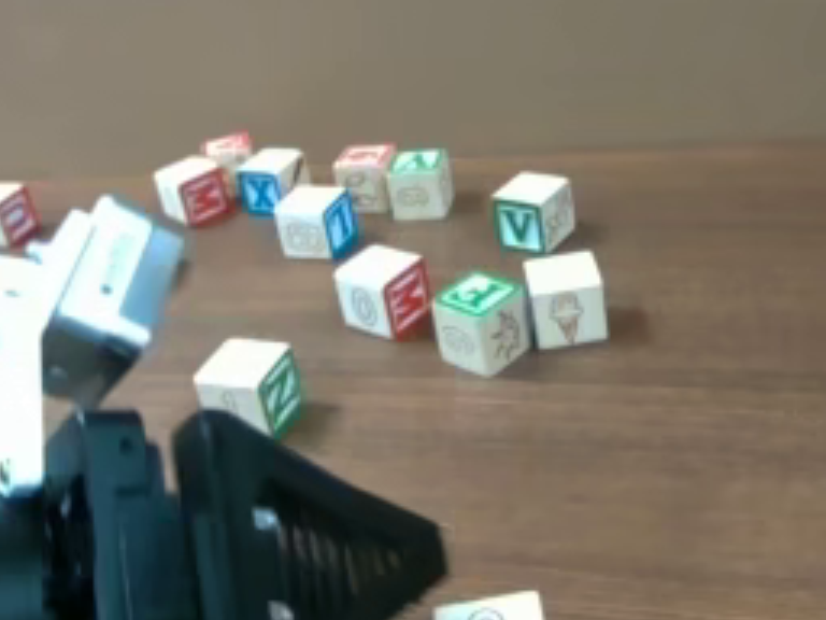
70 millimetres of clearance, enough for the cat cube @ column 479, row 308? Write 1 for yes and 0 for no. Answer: 1
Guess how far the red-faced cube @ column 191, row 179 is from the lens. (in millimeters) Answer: The red-faced cube @ column 191, row 179 sits about 616 millimetres away.
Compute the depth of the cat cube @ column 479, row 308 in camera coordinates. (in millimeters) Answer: Estimated at 433 millimetres.
